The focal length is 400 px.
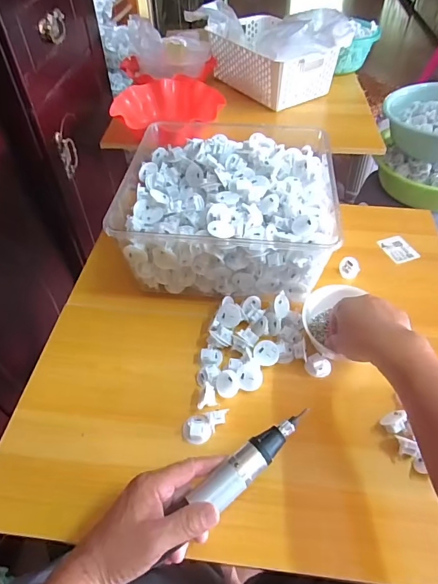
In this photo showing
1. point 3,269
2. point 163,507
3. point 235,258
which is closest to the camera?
point 163,507

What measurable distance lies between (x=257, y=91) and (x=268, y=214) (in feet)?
1.61

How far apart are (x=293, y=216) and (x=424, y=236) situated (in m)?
0.29

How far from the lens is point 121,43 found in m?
1.05

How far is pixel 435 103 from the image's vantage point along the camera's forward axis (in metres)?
0.94

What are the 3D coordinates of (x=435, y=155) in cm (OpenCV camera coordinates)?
(50.8, -31.8, 92.7)

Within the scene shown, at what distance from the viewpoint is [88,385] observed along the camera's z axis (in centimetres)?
51.2

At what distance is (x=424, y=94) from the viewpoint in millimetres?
949

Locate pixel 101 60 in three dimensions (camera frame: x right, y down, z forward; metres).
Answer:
(-0.257, -0.509, 0.869)

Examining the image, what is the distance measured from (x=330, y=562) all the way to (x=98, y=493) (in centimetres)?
25.0

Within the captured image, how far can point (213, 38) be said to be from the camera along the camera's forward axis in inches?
36.70

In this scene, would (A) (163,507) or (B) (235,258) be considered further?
(B) (235,258)

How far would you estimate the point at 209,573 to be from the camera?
593mm

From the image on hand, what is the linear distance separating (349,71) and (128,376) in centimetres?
94.1

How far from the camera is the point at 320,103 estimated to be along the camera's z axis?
927 mm

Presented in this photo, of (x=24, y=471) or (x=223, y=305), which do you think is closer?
(x=24, y=471)

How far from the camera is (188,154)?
1.999 ft

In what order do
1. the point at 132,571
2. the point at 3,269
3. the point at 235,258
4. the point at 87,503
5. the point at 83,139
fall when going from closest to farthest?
1. the point at 132,571
2. the point at 87,503
3. the point at 235,258
4. the point at 3,269
5. the point at 83,139

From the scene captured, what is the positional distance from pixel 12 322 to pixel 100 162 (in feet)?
1.39

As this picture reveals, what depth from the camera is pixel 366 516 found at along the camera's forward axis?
1.373 ft

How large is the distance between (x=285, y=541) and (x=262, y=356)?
0.20 metres

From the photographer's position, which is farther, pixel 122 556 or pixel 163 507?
pixel 163 507

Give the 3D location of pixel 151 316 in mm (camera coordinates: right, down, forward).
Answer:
(-100, 36, 586)
